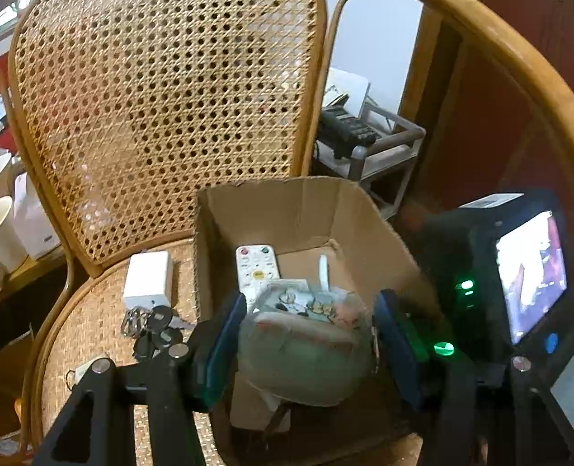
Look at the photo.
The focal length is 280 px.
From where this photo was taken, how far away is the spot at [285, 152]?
~32.6cm

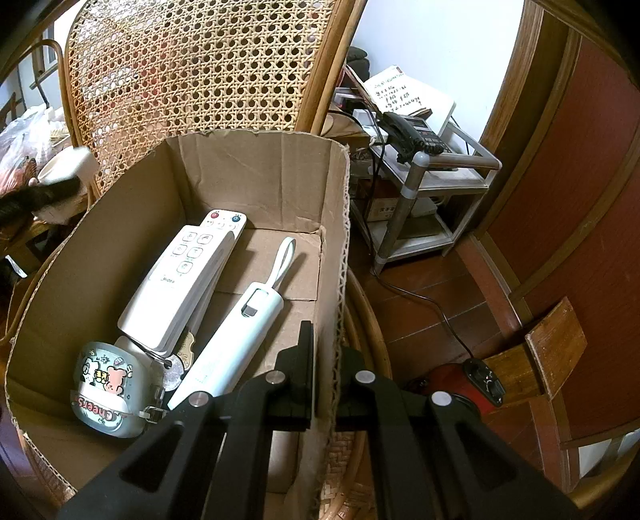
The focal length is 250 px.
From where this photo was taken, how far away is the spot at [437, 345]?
~66.0cm

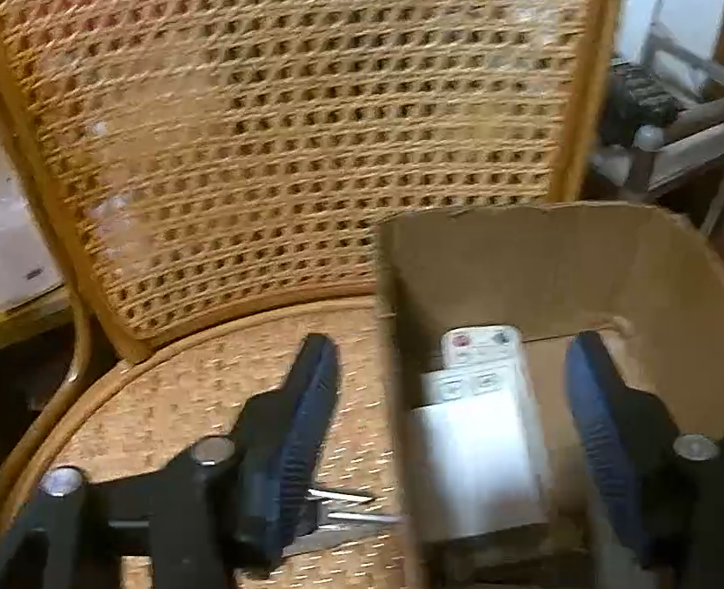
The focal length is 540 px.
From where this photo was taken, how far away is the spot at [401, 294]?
~29.4cm

